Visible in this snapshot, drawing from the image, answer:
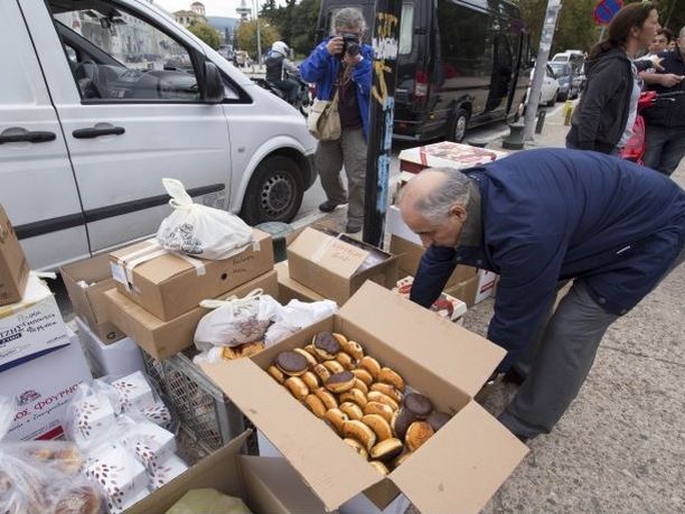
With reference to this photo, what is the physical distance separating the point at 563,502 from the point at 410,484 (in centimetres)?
111

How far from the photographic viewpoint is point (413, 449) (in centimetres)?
139

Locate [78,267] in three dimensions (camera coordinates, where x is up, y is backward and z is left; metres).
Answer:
(-0.06, -2.23, 1.46)

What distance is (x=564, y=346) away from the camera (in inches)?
70.1

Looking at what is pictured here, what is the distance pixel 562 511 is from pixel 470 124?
7385mm

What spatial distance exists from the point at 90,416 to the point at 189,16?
247 feet

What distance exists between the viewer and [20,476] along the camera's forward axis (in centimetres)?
136

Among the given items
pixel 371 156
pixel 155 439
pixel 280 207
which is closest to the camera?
pixel 155 439

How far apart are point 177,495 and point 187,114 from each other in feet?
7.85

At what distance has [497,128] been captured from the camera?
1043cm

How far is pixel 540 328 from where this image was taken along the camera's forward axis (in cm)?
231

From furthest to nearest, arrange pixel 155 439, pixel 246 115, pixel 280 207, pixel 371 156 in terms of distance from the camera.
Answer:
pixel 280 207 > pixel 246 115 > pixel 371 156 > pixel 155 439

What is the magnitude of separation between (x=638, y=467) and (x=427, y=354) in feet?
4.08

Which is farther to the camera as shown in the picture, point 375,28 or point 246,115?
point 246,115

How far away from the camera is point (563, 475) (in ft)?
6.26

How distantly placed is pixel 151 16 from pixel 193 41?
29 cm

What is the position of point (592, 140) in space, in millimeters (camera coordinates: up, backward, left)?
(819, -3021, -1755)

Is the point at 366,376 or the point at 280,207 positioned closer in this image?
the point at 366,376

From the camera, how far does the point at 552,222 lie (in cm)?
143

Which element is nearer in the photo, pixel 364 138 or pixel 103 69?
pixel 103 69

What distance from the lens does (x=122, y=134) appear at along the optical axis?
2504mm

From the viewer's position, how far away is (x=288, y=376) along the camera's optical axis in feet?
5.30

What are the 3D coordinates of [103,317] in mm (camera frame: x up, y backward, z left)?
(-304, -2027, 1200)
